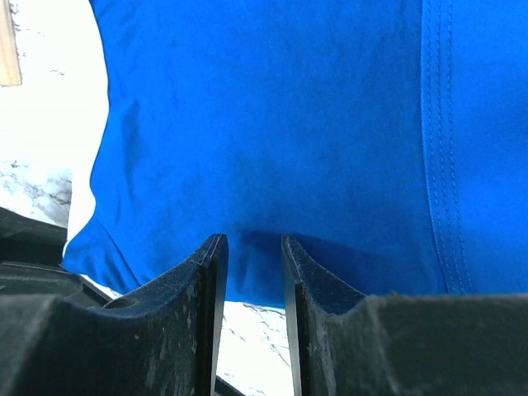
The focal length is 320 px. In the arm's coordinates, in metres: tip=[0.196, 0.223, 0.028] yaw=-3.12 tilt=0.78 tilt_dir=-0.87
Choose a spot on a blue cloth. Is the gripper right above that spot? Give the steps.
Blue cloth: at (356, 127)
Going straight down, the gripper lands at: (261, 238)
Offset right in the image ≈ 0.041 m
Offset up in the image ≈ 0.052 m
Image right, in the arm's axes = (cos(yaw), sin(yaw)) = (cos(-3.12), sin(-3.12)) = (-1.000, -0.022)
Image up, in the arm's axes = (-sin(yaw), cos(yaw)) = (0.022, -1.000)
Move = offset right × image right + offset up × image up = 0.041 × (-1.000, -0.022) + 0.052 × (0.022, -1.000) = (-0.040, -0.053) m
Target = tip + move = (0.196, 0.223) + (-0.040, -0.053) = (0.156, 0.170) m
Length of the move = √((-0.040)² + (-0.053)²) = 0.066 m
Lined up (within 0.02 m)? 0.066 ≥ 0.02, so no
